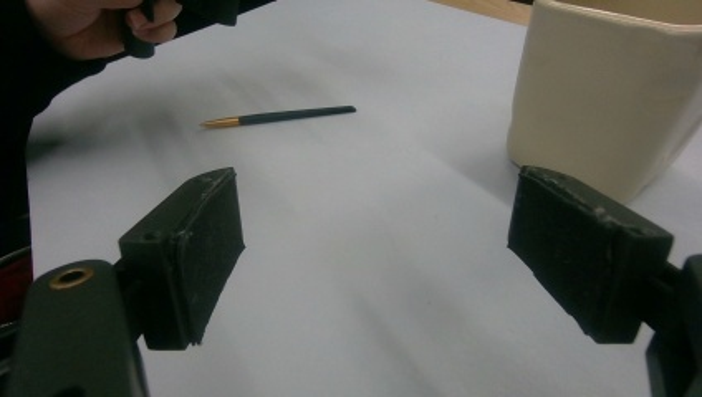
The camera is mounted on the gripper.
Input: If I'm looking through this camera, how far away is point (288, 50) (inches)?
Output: 17.2in
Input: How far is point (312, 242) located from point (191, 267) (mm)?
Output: 156mm
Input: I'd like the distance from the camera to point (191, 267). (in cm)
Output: 7.4cm
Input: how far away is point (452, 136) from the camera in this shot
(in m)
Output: 0.280m
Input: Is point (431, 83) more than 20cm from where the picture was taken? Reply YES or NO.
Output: YES
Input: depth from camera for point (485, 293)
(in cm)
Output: 18.6cm
